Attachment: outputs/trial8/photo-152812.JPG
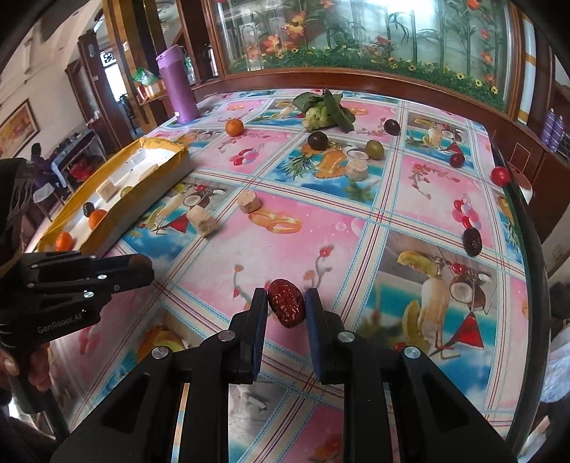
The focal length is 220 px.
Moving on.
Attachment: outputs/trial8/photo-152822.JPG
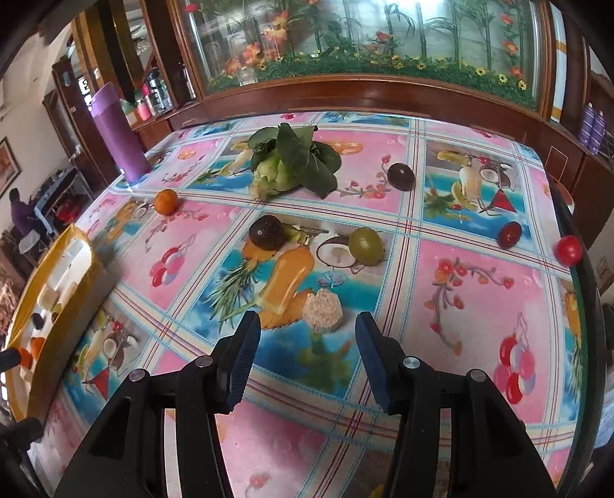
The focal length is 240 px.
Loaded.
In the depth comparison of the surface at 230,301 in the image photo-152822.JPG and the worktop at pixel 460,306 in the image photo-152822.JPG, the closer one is the worktop at pixel 460,306 in the image photo-152822.JPG.
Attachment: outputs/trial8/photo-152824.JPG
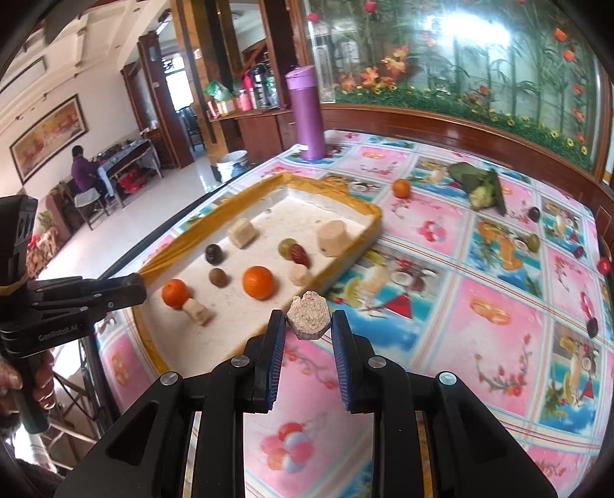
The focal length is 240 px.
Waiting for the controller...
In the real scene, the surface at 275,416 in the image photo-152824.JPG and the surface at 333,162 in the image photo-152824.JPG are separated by 47.8 centimetres, point to point.
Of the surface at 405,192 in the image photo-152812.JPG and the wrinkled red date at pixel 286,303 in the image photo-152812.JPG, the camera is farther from the surface at 405,192 in the image photo-152812.JPG.
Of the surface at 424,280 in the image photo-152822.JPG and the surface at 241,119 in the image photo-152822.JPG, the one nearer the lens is the surface at 424,280 in the image photo-152822.JPG.
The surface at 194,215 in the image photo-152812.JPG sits 18.4 centimetres from the camera.
